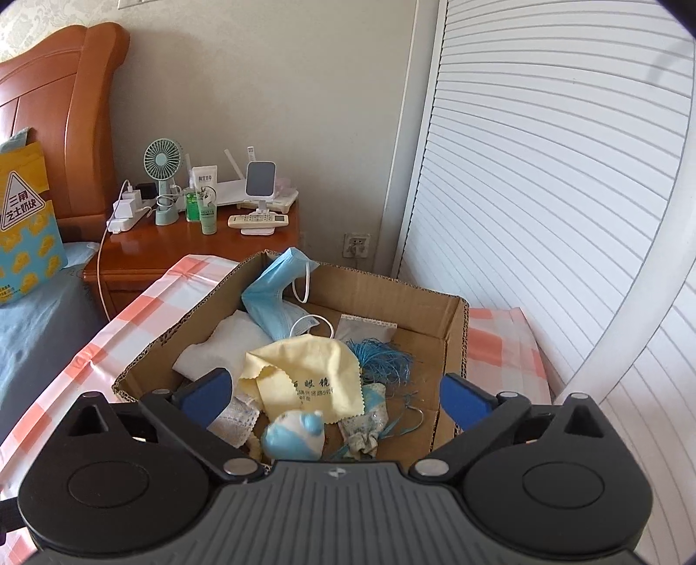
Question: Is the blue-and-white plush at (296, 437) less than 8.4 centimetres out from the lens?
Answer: No.

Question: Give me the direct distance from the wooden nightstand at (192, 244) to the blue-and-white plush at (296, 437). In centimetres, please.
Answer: Roughly 54.3 centimetres in a straight line.

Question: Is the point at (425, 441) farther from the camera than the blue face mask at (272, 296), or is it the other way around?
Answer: The farther one is the blue face mask at (272, 296).

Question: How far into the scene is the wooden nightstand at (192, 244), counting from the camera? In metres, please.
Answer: The camera is 0.625 metres from the wooden nightstand at (192, 244).

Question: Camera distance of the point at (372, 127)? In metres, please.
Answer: Approximately 0.811 metres.

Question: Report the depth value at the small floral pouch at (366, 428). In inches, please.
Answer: Depth: 9.5 inches.

